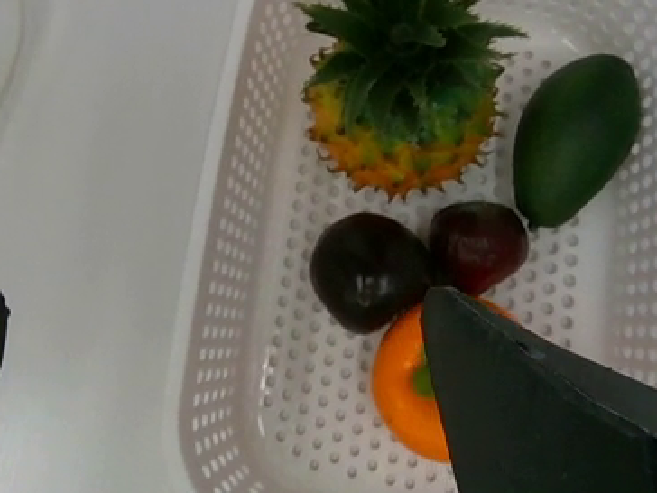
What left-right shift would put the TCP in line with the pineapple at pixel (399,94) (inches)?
That's 3.1 inches right.
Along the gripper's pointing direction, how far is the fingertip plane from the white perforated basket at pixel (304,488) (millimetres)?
About 52 millimetres along the axis.
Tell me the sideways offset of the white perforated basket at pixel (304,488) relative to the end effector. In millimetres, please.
46 millimetres right, more or less.
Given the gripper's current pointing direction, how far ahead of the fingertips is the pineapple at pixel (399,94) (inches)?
6.1 inches in the pointing direction.
